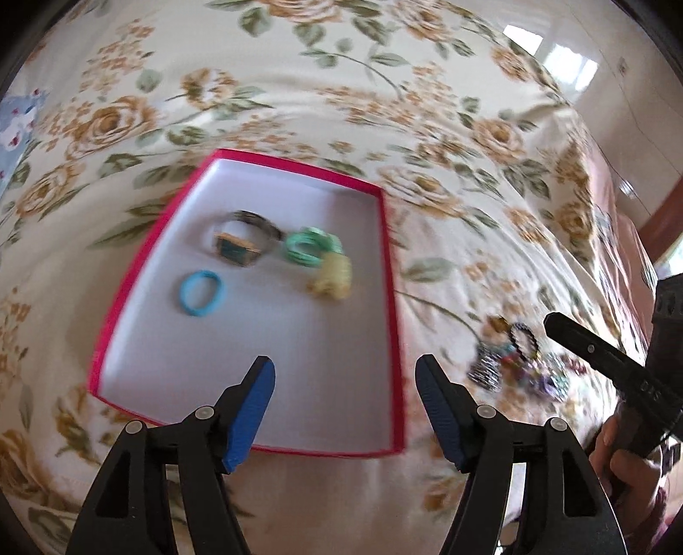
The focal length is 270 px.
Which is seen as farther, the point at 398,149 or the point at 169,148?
the point at 398,149

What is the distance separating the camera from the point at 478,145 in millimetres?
558

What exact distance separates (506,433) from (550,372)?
29.3 centimetres

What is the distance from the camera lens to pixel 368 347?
0.704 ft

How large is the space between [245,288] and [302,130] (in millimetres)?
307

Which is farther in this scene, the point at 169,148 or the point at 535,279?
the point at 535,279

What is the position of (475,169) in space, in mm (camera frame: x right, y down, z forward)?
(298, -247, 509)

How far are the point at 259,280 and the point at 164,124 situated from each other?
34.6cm

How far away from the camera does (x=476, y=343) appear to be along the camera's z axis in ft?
0.81

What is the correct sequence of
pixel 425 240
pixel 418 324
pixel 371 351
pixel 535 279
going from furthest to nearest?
pixel 535 279
pixel 425 240
pixel 418 324
pixel 371 351

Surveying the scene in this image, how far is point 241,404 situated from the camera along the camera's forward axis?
0.251 ft

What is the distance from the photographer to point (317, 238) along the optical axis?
0.829ft

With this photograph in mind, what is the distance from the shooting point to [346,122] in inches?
17.12

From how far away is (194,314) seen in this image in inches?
7.20

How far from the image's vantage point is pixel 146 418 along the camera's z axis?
0.12m

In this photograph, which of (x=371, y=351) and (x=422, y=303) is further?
(x=422, y=303)

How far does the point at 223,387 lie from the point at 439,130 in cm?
63.2

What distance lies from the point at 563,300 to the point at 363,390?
16.03 inches

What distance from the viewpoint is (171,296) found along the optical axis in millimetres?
186

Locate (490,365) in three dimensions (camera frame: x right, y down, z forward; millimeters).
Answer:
(152, 88, 232)

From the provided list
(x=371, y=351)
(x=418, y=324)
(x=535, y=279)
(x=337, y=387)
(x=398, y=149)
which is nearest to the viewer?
(x=337, y=387)

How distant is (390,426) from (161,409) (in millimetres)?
166

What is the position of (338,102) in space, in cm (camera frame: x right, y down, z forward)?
(-0.7, -35.0, 44.8)
